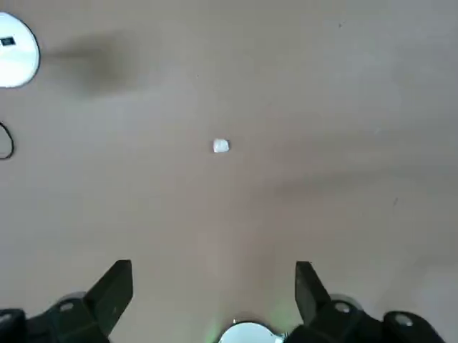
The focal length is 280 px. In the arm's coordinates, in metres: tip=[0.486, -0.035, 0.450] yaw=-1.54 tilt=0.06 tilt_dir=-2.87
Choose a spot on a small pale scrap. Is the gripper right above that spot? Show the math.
Small pale scrap: pixel (222, 146)
Spot straight below the gripper: (227, 161)
Offset right in the picture ≈ -0.010 m
Offset up in the picture ≈ 0.034 m
Picture right, in the arm's axes = (cos(yaw), sin(yaw)) = (cos(-1.54), sin(-1.54)) = (0.031, -1.000)
Picture up, in the arm's axes = (-sin(yaw), cos(yaw)) = (1.000, 0.031)
Move = offset right × picture right + offset up × picture up = -0.010 × (0.031, -1.000) + 0.034 × (1.000, 0.031) = (0.034, 0.011) m
Goal = tip + move = (0.486, -0.035) + (0.034, 0.011) = (0.520, -0.024) m
Distance to move = √(0.034² + 0.011²) = 0.036 m
Lined up (within 0.02 m)? 0.036 ≥ 0.02, so no
